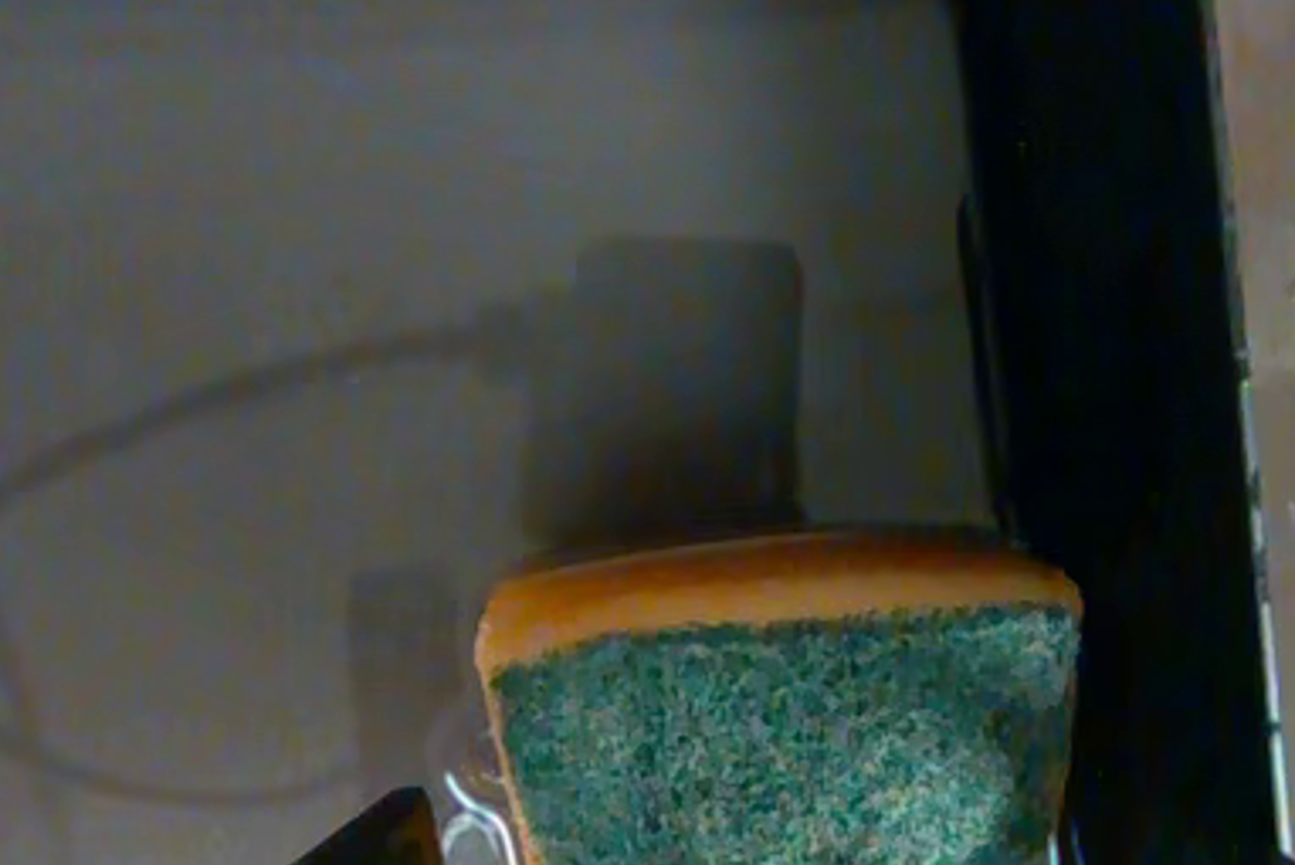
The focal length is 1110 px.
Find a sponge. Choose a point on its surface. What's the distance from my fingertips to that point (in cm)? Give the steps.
Where the fingertips would meet: at (784, 843), depth ≈ 9.5 cm
Sponge: at (781, 700), depth ≈ 8.7 cm
Forward = object depth - fingertip depth = 8.7 - 9.5 = -0.8 cm
Right of the fingertips ≈ 0.0 cm
Down from the fingertips ≈ -1.4 cm
Straight-line distance = √(forward² + right² + down²) = √((-0.8)² + 0.0² + (-1.4)²) = 1.6 cm
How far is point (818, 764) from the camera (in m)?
0.09
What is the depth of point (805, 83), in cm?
11.4
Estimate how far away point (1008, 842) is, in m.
0.09
